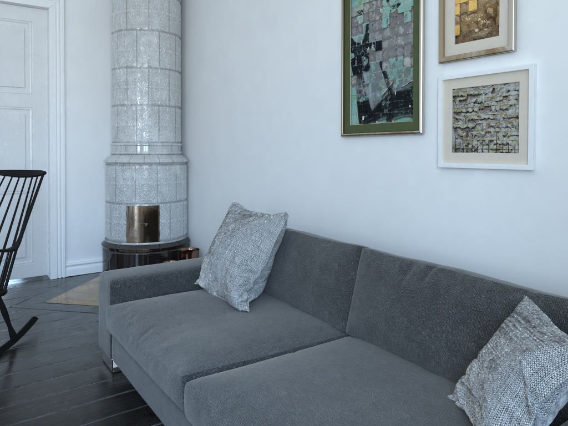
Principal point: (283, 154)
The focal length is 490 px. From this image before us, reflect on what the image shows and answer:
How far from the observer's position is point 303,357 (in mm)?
1799

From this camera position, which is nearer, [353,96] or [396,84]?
[396,84]

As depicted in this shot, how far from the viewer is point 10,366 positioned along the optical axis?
2560mm

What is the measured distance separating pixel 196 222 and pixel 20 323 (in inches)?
61.5

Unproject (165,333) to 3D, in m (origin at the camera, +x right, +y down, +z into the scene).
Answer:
(-0.50, 0.76, 2.07)

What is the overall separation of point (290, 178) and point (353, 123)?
675 mm

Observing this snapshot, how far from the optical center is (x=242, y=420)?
1.41 metres

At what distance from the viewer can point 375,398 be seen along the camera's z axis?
149 cm

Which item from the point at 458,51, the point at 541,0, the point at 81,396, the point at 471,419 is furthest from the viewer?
the point at 81,396

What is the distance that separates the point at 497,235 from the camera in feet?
6.51

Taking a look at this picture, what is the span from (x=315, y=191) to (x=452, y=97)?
3.53 ft

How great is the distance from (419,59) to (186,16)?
2801 mm

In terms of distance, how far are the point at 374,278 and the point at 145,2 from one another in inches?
123

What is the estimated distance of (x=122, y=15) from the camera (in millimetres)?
4106

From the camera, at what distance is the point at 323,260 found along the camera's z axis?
2268mm

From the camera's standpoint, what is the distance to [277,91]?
129 inches

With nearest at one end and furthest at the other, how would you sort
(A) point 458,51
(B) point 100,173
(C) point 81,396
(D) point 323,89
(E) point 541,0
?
(E) point 541,0, (A) point 458,51, (C) point 81,396, (D) point 323,89, (B) point 100,173

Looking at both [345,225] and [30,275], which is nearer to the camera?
[345,225]

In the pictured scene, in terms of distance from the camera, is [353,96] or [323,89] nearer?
[353,96]

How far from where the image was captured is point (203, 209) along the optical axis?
4.21 m

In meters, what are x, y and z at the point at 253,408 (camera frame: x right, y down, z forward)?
(-0.09, 0.75, 1.45)

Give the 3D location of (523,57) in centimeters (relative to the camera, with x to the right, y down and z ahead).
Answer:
(93, -38, 189)

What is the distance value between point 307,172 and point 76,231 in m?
2.51
